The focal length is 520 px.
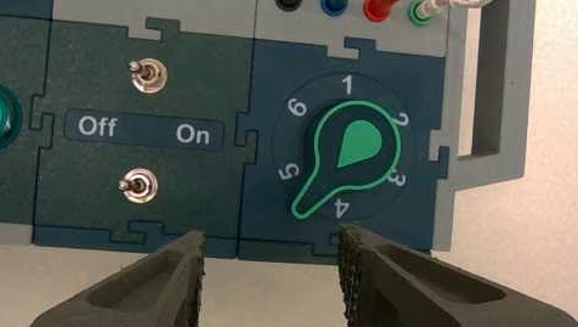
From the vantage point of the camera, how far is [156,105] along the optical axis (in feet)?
0.805

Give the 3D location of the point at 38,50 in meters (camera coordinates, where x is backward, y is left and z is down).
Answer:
(-0.236, 0.120, -0.054)

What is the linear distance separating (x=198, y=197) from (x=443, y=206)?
0.408 feet

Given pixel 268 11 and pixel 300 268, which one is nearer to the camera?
pixel 268 11

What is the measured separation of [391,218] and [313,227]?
0.131ft

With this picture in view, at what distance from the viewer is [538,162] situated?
14.79 inches

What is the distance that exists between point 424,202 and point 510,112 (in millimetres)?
65

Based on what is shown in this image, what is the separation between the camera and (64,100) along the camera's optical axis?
0.780 ft

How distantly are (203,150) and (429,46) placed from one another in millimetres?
126

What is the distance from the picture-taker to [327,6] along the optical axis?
0.850 feet

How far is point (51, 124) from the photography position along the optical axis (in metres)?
0.237

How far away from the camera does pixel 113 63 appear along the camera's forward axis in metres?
0.242

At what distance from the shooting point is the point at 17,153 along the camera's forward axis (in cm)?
23.4

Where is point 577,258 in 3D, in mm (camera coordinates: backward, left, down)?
(-382, -202, 67)

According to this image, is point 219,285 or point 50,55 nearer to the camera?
point 50,55

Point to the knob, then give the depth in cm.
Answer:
(356, 150), 24.0 cm

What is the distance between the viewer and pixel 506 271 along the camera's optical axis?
37.4cm

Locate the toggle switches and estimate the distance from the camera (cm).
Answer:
(139, 185), 24.3 cm
